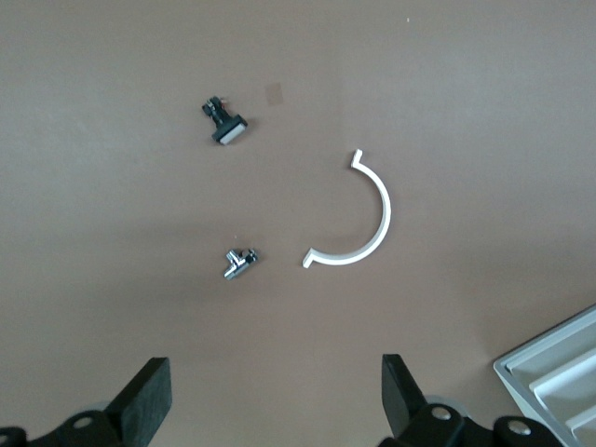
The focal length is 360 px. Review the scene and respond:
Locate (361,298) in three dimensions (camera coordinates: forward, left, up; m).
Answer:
(0.584, -0.098, -0.114)

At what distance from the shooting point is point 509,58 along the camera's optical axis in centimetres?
51.1

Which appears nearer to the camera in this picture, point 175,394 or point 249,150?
point 249,150

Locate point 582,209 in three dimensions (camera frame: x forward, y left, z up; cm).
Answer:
(54.9, -43.2, 2.9)

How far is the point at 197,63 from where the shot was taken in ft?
1.704

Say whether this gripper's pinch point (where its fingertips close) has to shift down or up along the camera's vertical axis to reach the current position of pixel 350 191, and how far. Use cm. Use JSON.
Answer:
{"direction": "up", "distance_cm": 11.7}

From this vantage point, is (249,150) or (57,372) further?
(57,372)

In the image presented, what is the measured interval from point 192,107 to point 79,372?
0.489 m

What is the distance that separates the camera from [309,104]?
528 mm

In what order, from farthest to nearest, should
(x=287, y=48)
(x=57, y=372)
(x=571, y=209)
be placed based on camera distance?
(x=57, y=372), (x=571, y=209), (x=287, y=48)

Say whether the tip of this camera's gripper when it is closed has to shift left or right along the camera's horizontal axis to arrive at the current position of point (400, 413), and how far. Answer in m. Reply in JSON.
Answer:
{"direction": "right", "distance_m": 0.044}

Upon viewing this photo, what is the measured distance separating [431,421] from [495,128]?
0.536m

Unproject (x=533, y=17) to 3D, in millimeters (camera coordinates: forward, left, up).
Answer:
(501, -325, 294)

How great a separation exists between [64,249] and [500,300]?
708mm

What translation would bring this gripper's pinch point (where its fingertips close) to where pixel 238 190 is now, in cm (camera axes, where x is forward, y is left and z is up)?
(38.9, 8.5, 11.9)

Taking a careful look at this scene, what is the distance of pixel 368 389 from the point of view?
2.019ft

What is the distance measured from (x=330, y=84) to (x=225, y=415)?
577 mm

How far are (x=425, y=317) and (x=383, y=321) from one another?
0.069 meters

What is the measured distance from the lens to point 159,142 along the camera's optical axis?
0.542 metres

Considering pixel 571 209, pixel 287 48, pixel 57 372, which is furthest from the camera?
pixel 57 372

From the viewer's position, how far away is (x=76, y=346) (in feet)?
1.990

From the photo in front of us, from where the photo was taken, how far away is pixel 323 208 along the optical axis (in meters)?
0.556

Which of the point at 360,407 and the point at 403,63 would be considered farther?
the point at 360,407

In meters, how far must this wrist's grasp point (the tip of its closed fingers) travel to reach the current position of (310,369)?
0.480

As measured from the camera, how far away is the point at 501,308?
58.3cm

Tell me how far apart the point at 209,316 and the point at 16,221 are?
0.341 metres

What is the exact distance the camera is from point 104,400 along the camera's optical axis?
0.626m
